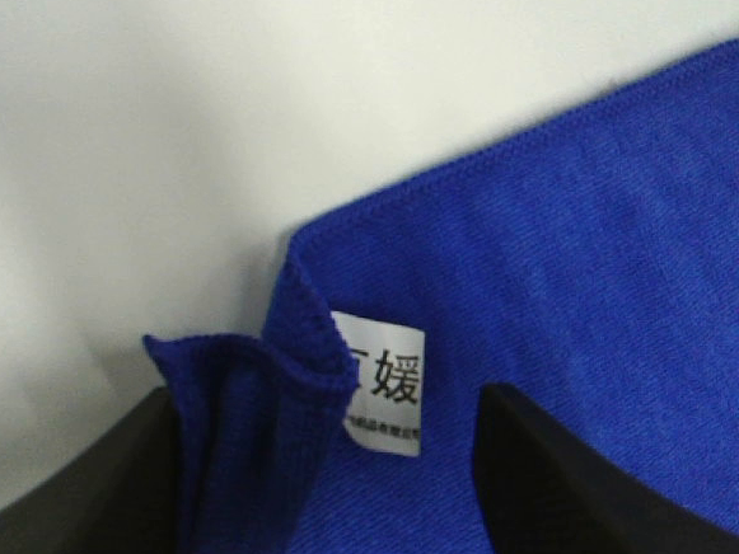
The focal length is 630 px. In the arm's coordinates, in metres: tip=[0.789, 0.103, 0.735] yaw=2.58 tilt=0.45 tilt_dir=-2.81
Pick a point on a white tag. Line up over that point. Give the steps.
White tag: pixel (386, 385)
Where the gripper would land: (325, 429)
Gap right in the picture ≈ 0.013 m
Gap up in the picture ≈ 0.008 m
Picture right, in the arm's axes = (cos(yaw), sin(yaw)) = (cos(2.58), sin(2.58)) = (-0.846, 0.533)
Picture up, in the arm's axes = (-sin(yaw), cos(yaw)) = (-0.533, -0.846)
Move = gap right · picture right + gap up · picture up = 0.013 · (-0.846, 0.533) + 0.008 · (-0.533, -0.846) = (-0.015, 0.000) m
Target = tip + move = (0.789, 0.103) + (-0.015, 0.000) = (0.774, 0.103) m
Length of the move = √((-0.015)² + 0.000²) = 0.015 m
Lined up before the move (within 0.02 m)? 0.015 < 0.02, so yes
